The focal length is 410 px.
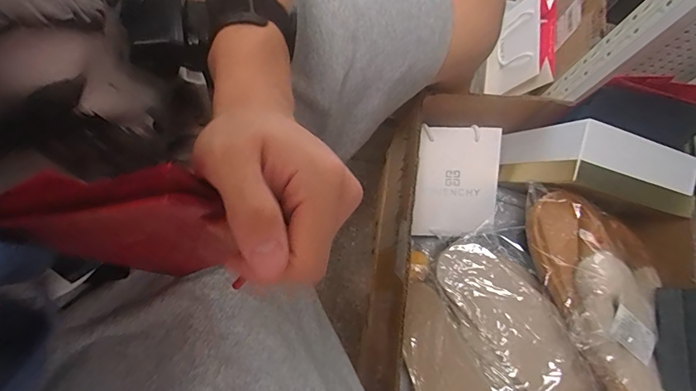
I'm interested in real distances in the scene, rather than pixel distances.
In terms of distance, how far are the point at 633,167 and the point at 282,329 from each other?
0.531 metres

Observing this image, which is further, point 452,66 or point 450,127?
point 450,127

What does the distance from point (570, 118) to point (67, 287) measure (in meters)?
0.589

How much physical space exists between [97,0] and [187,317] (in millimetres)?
236

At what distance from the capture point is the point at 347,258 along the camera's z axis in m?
0.964

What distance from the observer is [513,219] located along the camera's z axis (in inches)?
27.59

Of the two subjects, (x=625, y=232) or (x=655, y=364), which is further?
(x=625, y=232)

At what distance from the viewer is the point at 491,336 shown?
542 millimetres

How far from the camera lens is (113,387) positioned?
1.018 ft

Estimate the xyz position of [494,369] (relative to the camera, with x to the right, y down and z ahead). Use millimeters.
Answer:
(189, 224, 532)

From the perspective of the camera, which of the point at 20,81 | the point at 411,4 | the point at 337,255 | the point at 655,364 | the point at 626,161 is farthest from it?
the point at 337,255

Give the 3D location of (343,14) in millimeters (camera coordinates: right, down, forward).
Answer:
(-5, -183, 416)

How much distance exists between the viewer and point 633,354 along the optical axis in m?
0.483

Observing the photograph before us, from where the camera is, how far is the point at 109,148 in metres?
0.281

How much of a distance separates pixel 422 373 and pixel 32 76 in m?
0.543

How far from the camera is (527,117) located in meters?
0.612

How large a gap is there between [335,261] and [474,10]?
0.630 m

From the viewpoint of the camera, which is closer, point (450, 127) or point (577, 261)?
point (577, 261)

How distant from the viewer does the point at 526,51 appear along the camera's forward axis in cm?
88.3

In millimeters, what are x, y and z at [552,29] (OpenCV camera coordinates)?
(442, -358, 892)

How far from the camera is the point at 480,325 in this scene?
0.548m

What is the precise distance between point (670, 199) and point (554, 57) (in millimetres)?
434

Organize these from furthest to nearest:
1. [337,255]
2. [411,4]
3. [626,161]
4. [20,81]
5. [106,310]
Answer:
[337,255], [626,161], [411,4], [106,310], [20,81]
